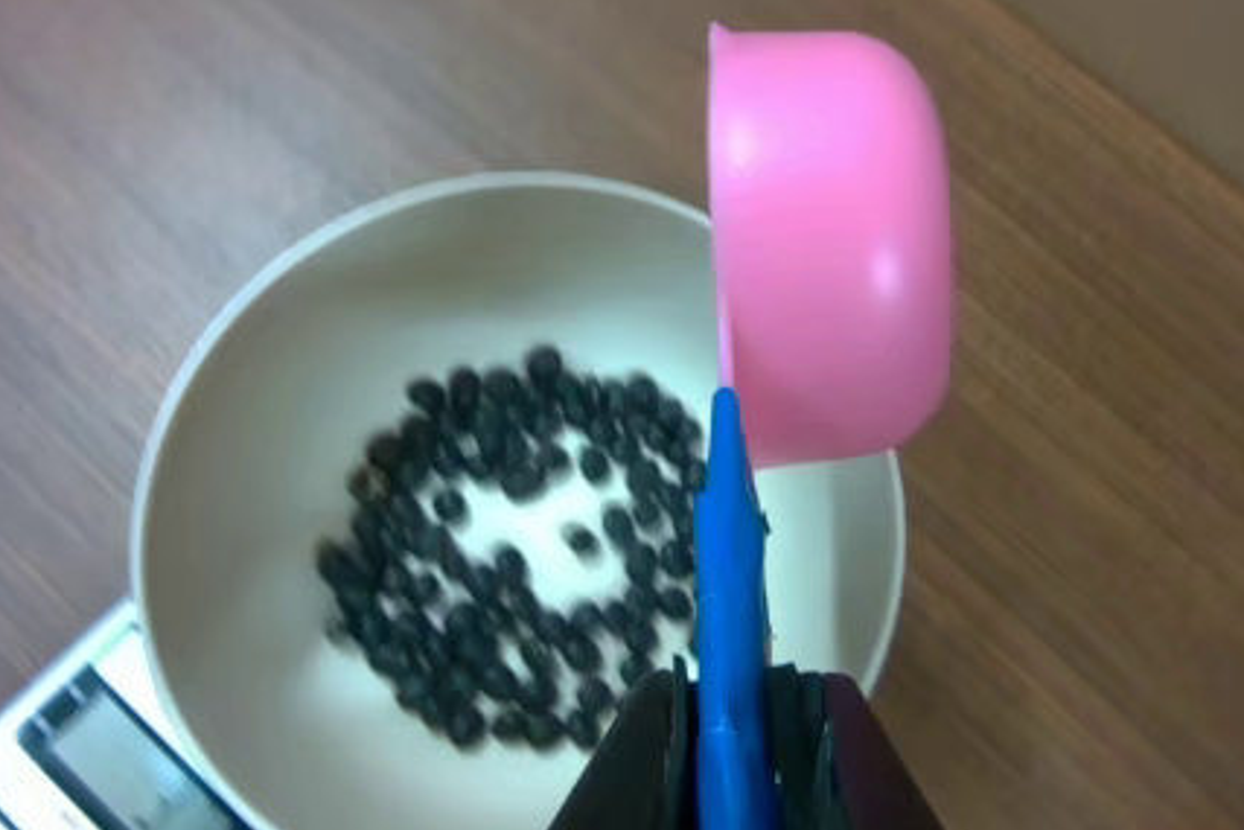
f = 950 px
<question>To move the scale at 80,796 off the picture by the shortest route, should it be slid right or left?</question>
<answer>left</answer>
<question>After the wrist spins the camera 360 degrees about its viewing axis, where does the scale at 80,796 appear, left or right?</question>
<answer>left</answer>
